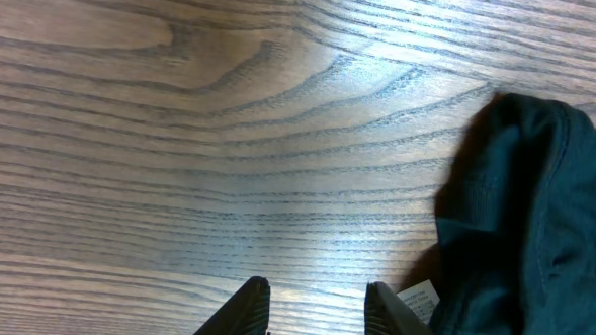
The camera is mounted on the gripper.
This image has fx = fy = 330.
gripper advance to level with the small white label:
6.6 cm
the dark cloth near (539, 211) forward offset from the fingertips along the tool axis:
6.1 cm
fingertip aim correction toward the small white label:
Right by 5.6 cm, then down by 6.9 cm
